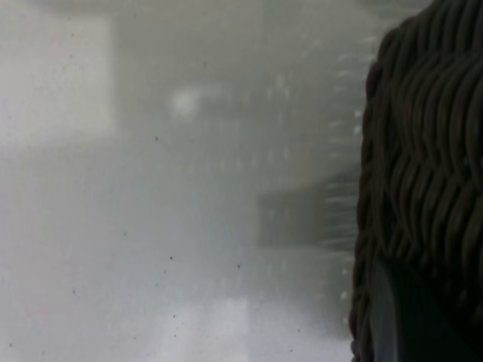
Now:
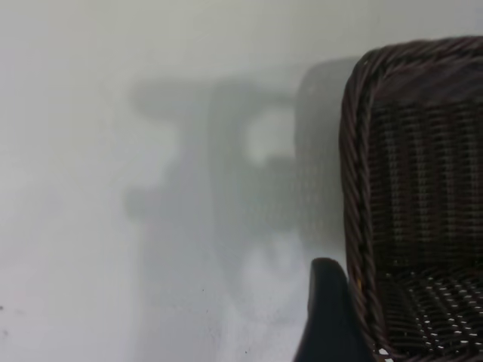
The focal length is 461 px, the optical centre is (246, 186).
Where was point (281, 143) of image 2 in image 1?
[230, 83]
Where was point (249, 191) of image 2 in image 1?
[144, 188]
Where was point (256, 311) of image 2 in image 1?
out of view
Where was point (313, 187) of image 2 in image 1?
[287, 187]
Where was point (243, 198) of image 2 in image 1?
[129, 203]
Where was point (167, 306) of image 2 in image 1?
out of view
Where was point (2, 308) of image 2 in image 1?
out of view
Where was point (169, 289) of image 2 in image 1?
out of view
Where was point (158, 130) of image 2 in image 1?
out of view
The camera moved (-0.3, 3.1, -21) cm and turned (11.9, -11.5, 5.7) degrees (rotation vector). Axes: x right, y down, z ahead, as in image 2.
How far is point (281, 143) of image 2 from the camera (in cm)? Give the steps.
In image 1: (230, 83)
Lens distortion: small
With the camera's turn undone = (230, 83) rotated by (-11.9, 11.5, -5.7) degrees = (317, 177)
Shift in x = 317 - 281 = 36 px
Pixels from centre = 317 - 246 = 71 px
Depth = (focal length * move right - pixels from centre * move ahead) / shift = (461 * (-0.3) - 71 * (-21)) / 36 = (-138.3 - (-1491)) / 36 = 1352.7 / 36 = 37.6 cm
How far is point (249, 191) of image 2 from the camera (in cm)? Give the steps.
In image 1: (144, 188)
Lens distortion: small
With the camera's turn undone = (144, 188) rotated by (-11.9, 11.5, -5.7) degrees = (243, 290)
Shift in y = 290 - 191 = 99 px
Pixels from centre = 290 - 186 = 104 px
Depth = (focal length * move down - pixels from centre * move ahead) / shift = (461 * 3.1 - 104 * (-21)) / 99 = (1429.1 - (-2184)) / 99 = 3613.1 / 99 = 36.5 cm
